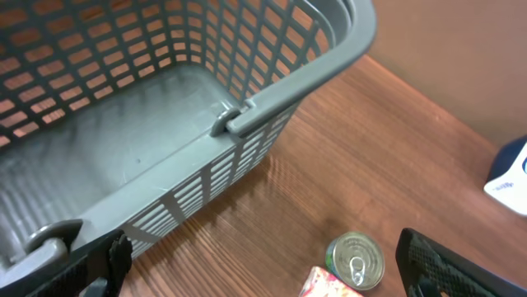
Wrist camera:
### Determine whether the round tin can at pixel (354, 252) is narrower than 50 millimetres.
Nope.

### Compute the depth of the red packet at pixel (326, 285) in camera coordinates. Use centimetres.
34.3 centimetres.

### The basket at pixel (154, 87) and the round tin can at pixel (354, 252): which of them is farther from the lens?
The basket.

